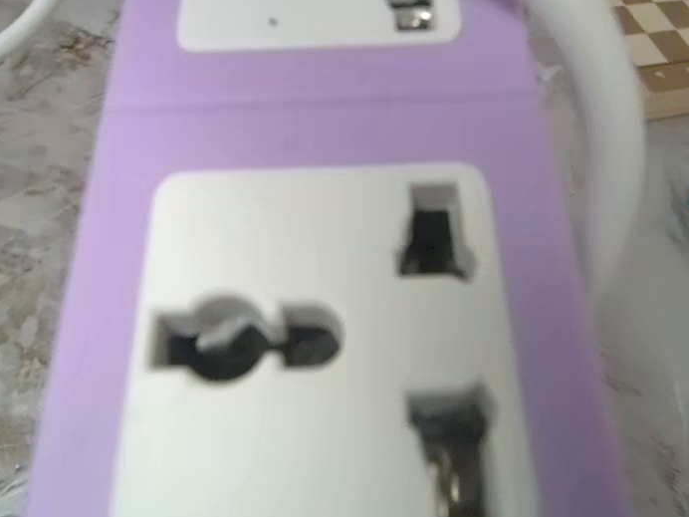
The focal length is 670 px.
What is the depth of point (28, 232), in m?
0.313
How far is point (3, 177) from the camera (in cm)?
32.7
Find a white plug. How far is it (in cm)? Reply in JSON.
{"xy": [323, 422], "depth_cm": 5.7}
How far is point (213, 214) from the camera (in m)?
0.067
